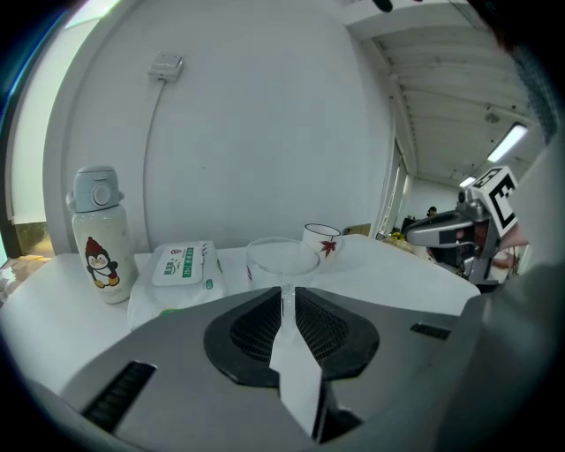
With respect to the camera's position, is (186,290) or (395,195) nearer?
(186,290)

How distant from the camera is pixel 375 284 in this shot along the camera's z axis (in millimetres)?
252

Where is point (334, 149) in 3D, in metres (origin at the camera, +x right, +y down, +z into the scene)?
(0.263, -0.399, 0.623)

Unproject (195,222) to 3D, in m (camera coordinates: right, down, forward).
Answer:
(-0.267, -0.010, 0.359)

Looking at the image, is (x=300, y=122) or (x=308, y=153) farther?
(x=308, y=153)

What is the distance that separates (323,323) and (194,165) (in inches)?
17.05

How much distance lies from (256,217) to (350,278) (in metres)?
0.360

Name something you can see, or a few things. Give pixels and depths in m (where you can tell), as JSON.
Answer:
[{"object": "mug", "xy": [320, 237], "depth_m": 0.241}, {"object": "glass", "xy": [283, 259]}]

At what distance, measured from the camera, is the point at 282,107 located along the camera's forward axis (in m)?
0.397

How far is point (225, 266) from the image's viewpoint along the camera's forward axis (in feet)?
0.836

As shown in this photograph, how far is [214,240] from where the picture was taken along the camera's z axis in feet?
1.344

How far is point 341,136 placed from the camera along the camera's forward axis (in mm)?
627

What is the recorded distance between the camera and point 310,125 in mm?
492

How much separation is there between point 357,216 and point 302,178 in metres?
0.722

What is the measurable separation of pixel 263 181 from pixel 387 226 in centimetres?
381.3

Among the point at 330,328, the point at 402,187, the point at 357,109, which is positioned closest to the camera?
the point at 330,328

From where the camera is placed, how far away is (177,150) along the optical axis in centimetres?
27.3

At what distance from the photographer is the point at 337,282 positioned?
9.93 inches
